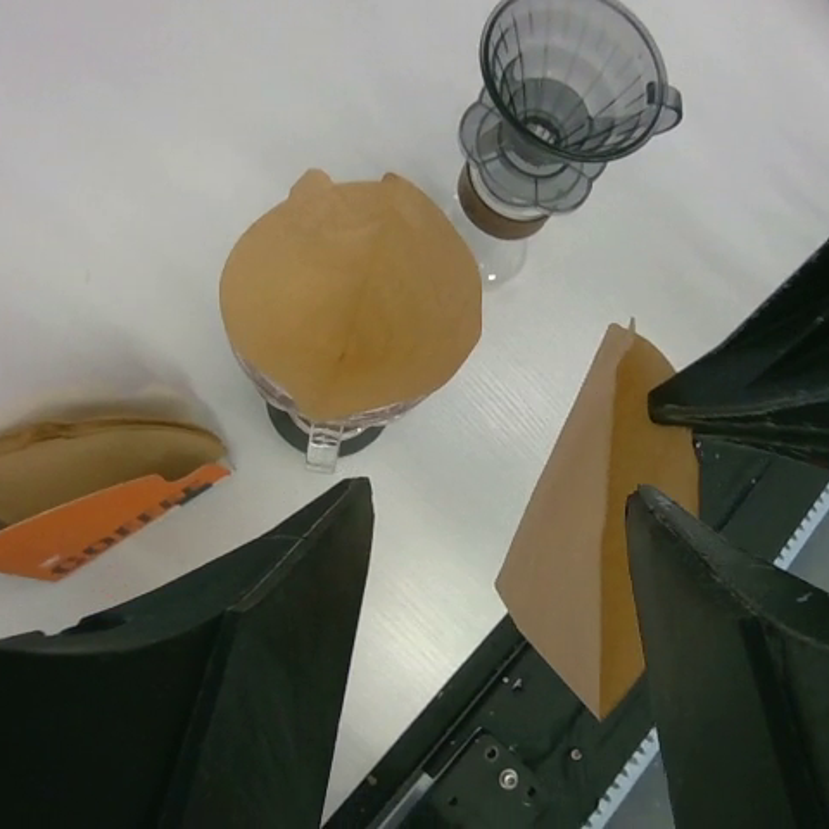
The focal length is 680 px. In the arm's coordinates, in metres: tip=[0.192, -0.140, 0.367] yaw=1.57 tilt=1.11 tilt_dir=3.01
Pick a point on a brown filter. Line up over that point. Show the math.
Brown filter: at (349, 285)
Going straight down, the gripper lands at: (377, 547)
Error right in the image ≈ -0.032 m
Error up in the image ≈ 0.110 m
Image right, in the arm's axes = (cos(yaw), sin(yaw)) = (cos(1.57), sin(1.57)) = (0.001, 1.000)
Image up, in the arm's axes = (-sin(yaw), cos(yaw)) = (-1.000, 0.001)
Move = error right × image right + error up × image up = -0.032 × (0.001, 1.000) + 0.110 × (-1.000, 0.001) = (-0.110, -0.032) m
Target = tip + move = (0.192, -0.140) + (-0.110, -0.032) = (0.082, -0.172) m
Length of the move = √((-0.110)² + (-0.032)²) = 0.115 m
Lined up before the move (within 0.02 m)? 0.115 ≥ 0.02, so no
